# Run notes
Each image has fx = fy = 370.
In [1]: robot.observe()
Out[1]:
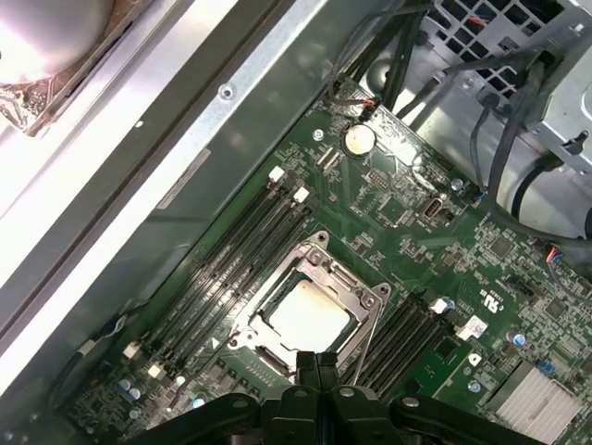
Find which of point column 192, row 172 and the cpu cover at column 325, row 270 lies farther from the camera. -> cpu cover at column 325, row 270
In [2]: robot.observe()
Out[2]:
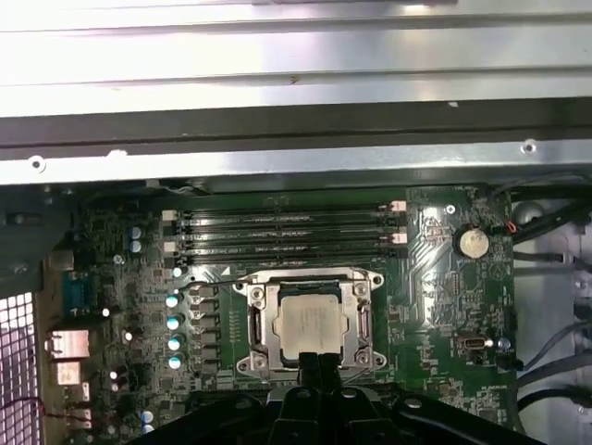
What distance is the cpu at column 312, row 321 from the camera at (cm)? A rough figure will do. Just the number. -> 24
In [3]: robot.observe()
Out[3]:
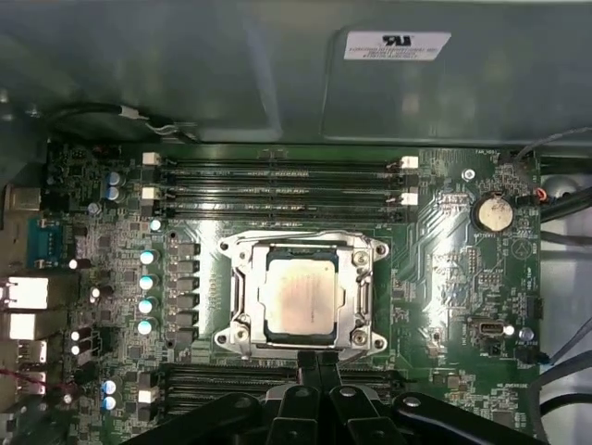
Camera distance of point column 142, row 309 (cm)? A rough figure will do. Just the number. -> 21
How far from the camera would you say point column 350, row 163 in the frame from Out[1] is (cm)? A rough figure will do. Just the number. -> 25
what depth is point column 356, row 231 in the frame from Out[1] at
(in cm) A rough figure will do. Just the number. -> 25
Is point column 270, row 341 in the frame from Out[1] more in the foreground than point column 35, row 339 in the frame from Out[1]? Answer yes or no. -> No
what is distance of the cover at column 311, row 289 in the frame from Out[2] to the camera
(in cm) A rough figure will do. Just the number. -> 25
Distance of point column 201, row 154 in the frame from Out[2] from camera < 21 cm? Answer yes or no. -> Yes
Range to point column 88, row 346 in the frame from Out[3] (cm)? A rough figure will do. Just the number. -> 22
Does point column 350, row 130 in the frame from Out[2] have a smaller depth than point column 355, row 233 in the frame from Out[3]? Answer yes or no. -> Yes
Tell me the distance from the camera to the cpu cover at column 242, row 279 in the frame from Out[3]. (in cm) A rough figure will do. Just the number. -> 22
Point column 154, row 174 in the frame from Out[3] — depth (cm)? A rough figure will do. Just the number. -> 21
